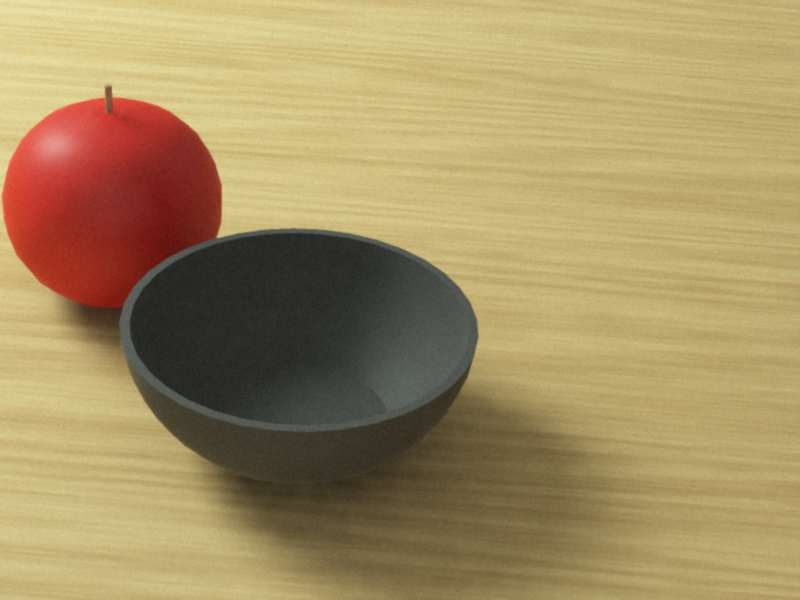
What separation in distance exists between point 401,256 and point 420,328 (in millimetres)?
24

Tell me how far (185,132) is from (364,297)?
84mm

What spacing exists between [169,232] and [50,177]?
42 mm

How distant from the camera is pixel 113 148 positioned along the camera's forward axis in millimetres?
511

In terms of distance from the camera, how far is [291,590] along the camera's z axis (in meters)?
0.44

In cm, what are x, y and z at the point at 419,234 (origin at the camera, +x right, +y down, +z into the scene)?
(0.8, -2.5, 60.5)

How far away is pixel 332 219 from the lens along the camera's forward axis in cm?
61.0

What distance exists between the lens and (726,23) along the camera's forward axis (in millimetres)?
796

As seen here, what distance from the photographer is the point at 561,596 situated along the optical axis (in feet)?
1.46

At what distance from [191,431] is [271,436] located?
0.03m

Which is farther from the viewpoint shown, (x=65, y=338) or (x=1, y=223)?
(x=1, y=223)

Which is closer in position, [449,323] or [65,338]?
[449,323]

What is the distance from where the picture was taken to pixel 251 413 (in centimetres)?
49.9

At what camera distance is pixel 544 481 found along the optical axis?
0.48 metres

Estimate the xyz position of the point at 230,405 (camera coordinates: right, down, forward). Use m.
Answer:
(-0.054, 0.034, 0.501)

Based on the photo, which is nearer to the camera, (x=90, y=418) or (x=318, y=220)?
(x=90, y=418)

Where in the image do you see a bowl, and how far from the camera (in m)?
(298, 351), 0.523 m

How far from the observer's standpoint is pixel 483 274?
58.3cm
